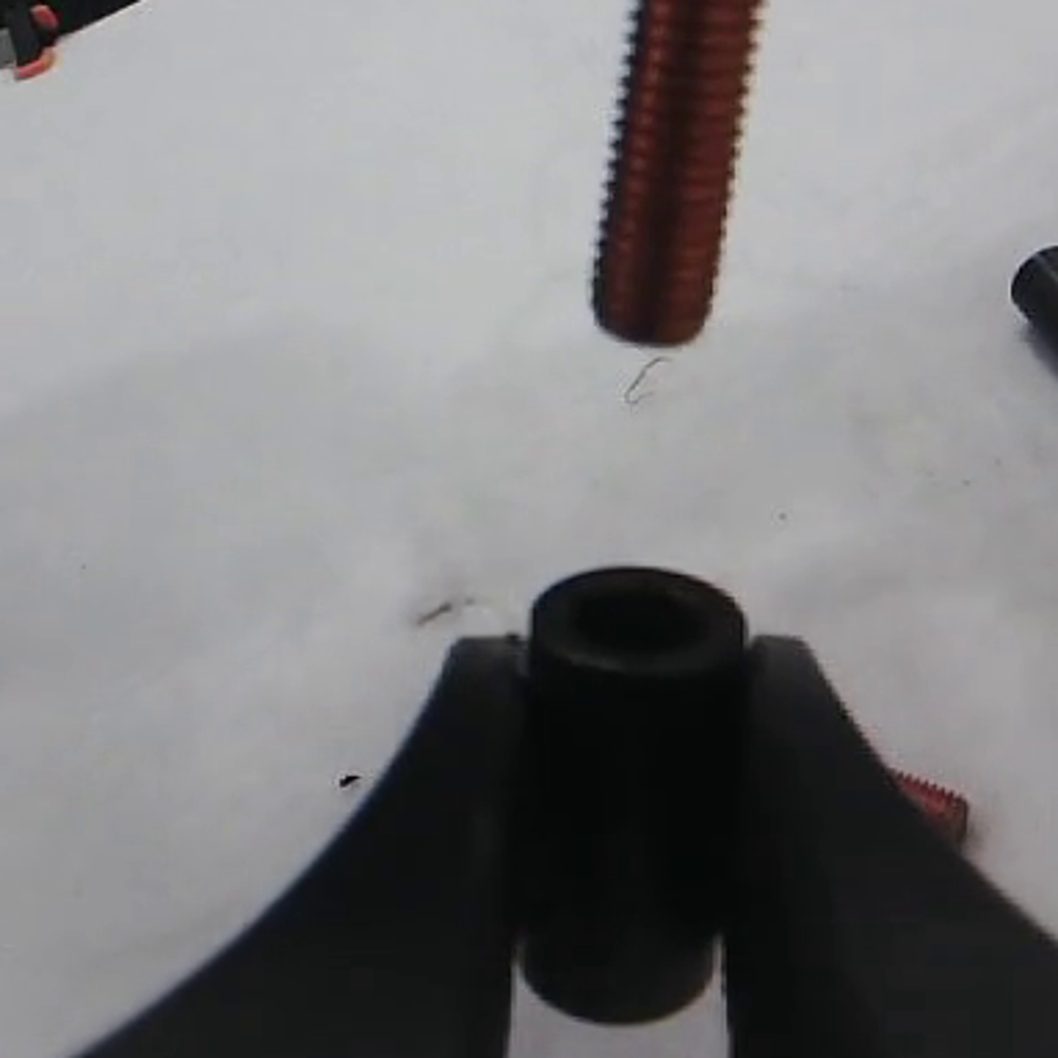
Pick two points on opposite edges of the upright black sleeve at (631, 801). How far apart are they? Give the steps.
True size ~ 3.5 cm
Endpoints: (621, 1024), (642, 566)
Size in pixels = sqrt((642 - 621)**2 + (1024 - 566)**2) = 458 px
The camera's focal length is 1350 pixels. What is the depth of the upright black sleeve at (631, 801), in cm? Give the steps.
Distance = focal length * true size / size in pixels = 1350 * 3.5 / 458 = 10.3 cm
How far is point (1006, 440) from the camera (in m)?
0.288
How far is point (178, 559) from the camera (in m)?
0.337
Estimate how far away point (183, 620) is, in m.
0.322
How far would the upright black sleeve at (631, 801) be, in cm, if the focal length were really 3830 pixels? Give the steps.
Distance = focal length * true size / size in pixels = 3830 * 3.5 / 458 = 29.3 cm
